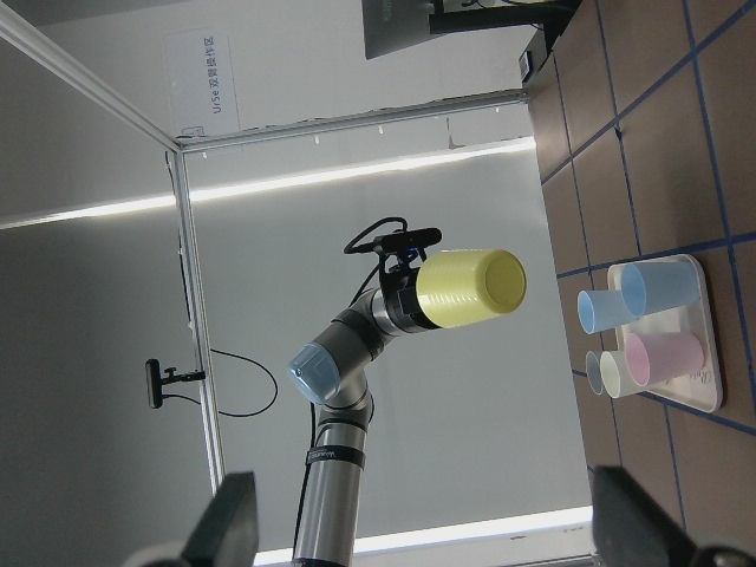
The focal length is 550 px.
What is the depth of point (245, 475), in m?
0.140
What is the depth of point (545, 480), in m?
2.553
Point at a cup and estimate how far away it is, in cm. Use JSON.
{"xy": [659, 357], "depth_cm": 75.0}
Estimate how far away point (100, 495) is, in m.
2.657
